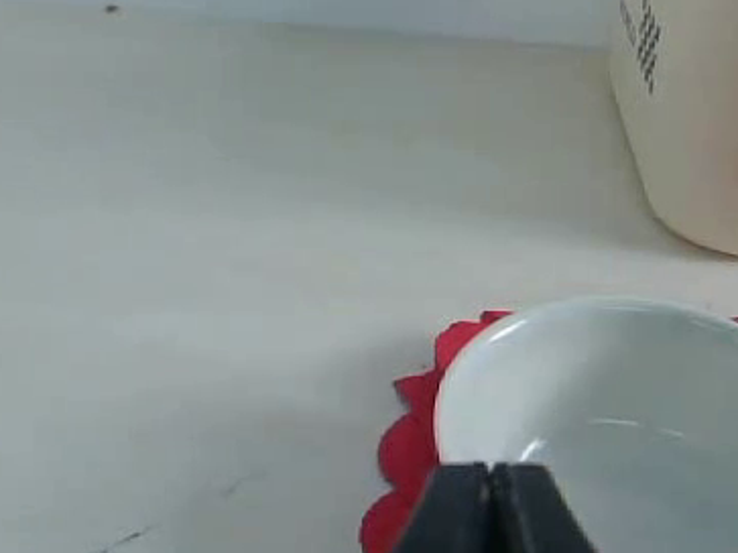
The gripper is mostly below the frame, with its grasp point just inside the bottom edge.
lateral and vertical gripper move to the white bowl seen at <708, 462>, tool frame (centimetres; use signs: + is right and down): [7.3, 10.7]
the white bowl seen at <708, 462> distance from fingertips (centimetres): 23.1
